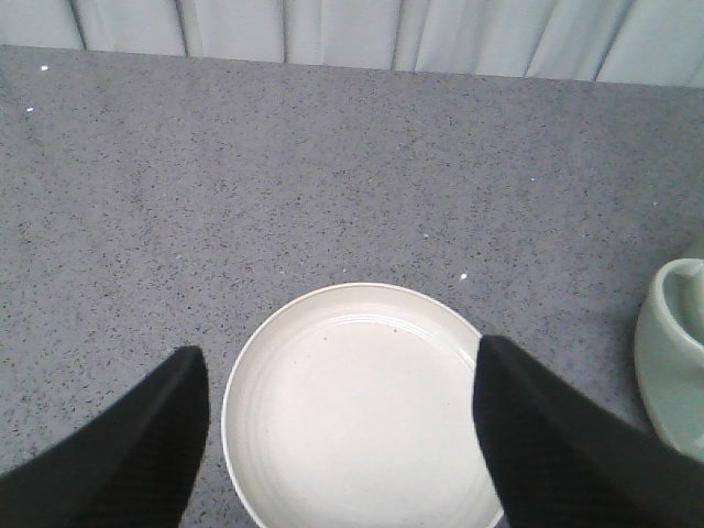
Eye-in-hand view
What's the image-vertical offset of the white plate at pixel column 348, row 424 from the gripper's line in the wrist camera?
179 millimeters down

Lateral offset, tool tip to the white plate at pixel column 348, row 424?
8 millimeters to the right

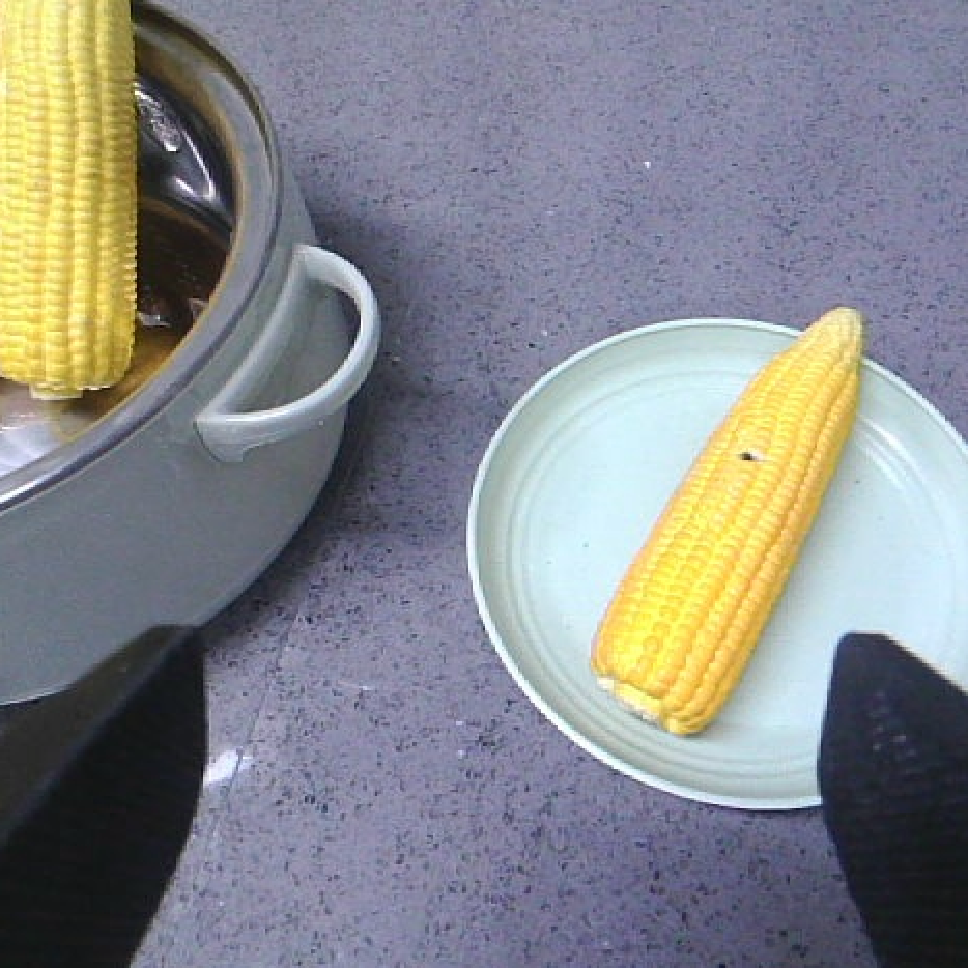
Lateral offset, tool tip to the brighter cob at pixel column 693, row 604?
56 millimeters to the right

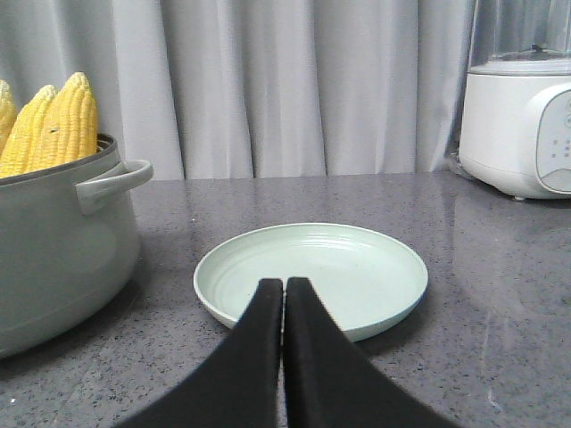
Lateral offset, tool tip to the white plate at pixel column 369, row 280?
76 millimeters to the right

